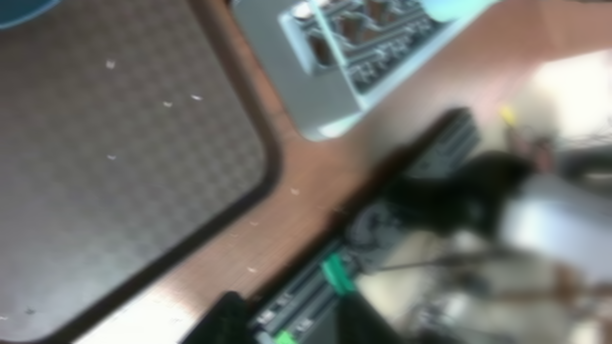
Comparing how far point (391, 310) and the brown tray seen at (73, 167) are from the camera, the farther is point (391, 310).
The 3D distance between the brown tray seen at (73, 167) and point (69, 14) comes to 12.3 cm.
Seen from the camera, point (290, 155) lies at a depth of 44.1 cm.
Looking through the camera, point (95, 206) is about 32.3 cm away.
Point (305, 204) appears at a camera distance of 45.1 cm.
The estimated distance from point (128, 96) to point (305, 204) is 21.2 cm.
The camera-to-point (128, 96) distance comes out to 34.0 cm.
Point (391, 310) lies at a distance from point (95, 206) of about 165.3 cm.
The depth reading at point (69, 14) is 31.4 cm.
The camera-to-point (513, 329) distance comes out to 226.7 cm.
